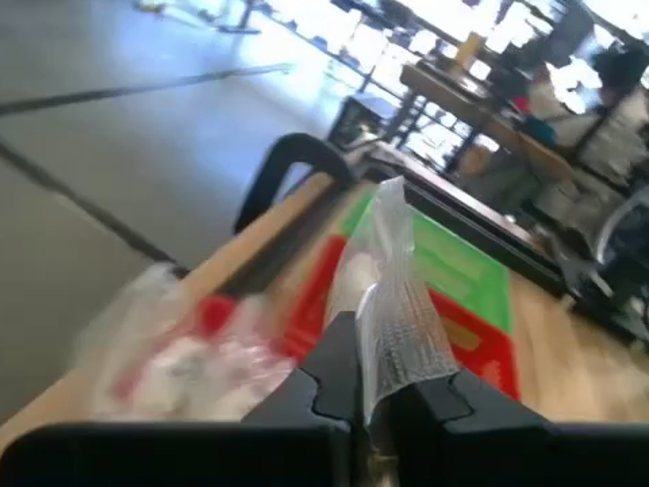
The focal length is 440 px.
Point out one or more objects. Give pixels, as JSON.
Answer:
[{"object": "crinkly clear-plastic packet", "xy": [398, 314]}]

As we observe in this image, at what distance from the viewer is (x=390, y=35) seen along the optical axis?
363.2cm

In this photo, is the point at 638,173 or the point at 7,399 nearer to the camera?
the point at 7,399

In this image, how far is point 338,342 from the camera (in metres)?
0.085

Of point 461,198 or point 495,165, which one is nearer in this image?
point 461,198

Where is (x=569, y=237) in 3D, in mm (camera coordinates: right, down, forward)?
(407, -10, 716)

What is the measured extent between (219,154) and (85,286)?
1.076m

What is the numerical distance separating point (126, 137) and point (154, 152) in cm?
13.0

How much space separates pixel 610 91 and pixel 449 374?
6.606ft

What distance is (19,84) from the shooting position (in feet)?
5.844

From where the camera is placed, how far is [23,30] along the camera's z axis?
7.186ft

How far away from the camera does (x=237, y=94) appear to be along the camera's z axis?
2.791 metres

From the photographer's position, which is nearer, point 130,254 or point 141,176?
point 130,254

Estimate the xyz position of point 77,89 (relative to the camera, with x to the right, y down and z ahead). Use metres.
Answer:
(-1.101, -0.685, 1.958)

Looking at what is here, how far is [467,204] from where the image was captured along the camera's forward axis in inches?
25.38

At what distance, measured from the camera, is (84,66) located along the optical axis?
7.149ft

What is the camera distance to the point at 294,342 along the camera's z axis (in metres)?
0.220

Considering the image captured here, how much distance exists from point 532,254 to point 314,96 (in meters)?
3.141
